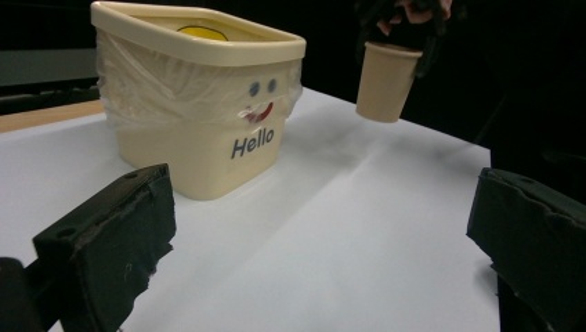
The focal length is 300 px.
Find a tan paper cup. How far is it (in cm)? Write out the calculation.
Location: (389, 64)
Edge pixels: (381, 120), (394, 46)
Span in the image = √((394 − 381)² + (120 − 46)²) = 75 px
Real span ≈ 8.0 cm
Distance from the camera = focal length × real span / span in the image = 300 × 8.0 / 75 = 32.0 cm
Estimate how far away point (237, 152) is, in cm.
28.8
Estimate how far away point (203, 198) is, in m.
0.287
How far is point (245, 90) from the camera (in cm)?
25.9
